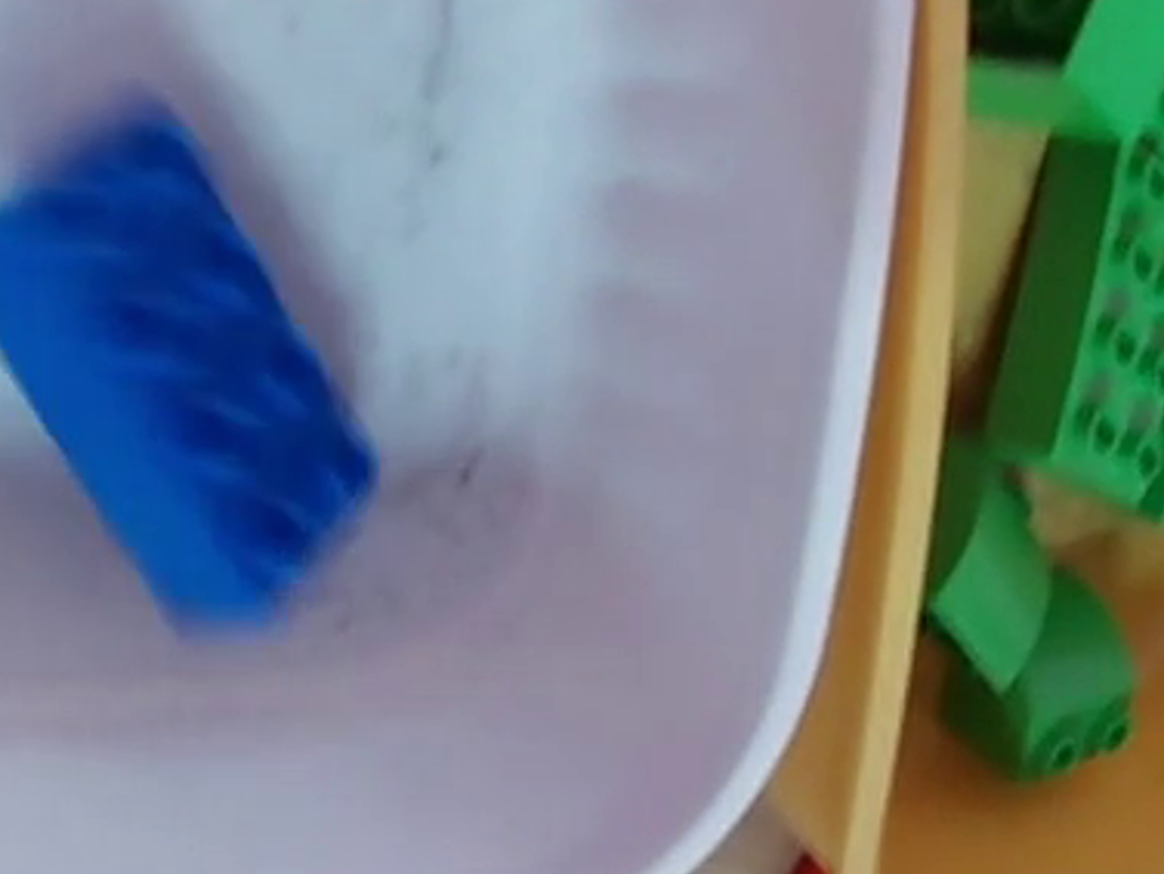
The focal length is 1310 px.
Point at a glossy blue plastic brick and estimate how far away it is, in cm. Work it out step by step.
Pixel: (125, 301)
Endpoints: (50, 174), (299, 579)
Size in the image = √((299 - 50)² + (579 - 174)²) = 475 px
Real size ≈ 6.3 cm
Depth = focal length × real size / size in the image = 1310 × 6.3 / 475 = 17.4 cm
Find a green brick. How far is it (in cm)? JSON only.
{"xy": [1060, 718], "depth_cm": 22.5}
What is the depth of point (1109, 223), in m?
0.207
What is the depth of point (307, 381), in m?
0.179
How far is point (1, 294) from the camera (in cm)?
16.2
